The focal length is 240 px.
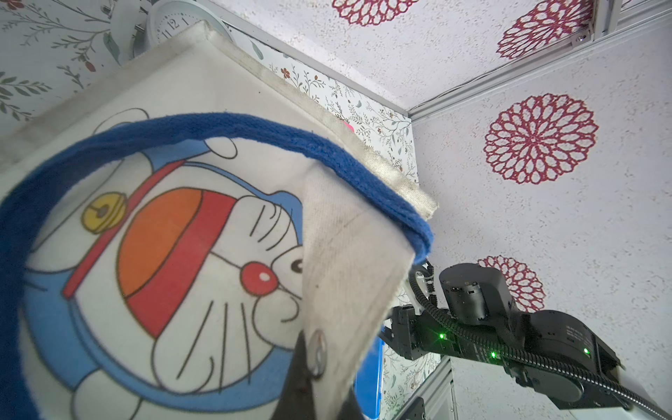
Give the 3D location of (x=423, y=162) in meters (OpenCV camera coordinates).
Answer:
(0.355, -0.146, 0.802)

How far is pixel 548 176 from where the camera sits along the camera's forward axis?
1.905ft

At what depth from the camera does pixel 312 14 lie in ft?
1.346

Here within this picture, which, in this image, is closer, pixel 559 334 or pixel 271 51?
pixel 559 334

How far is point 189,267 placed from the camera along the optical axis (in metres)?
0.122

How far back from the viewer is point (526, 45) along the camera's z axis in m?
0.550

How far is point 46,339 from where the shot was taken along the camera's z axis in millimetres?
99

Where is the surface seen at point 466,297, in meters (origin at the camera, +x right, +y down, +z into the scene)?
(0.173, 0.099, 0.276)

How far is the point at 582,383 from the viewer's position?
0.227 meters

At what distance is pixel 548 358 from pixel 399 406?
419 mm

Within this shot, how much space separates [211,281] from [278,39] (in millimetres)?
454

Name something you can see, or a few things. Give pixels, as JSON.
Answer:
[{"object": "canvas bag", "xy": [349, 261]}]

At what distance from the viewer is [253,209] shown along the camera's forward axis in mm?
144

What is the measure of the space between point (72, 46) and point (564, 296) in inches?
38.11

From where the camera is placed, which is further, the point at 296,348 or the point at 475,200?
the point at 475,200

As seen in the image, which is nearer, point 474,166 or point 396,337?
point 396,337

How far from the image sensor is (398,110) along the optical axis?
2.456ft

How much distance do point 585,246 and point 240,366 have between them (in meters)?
0.782
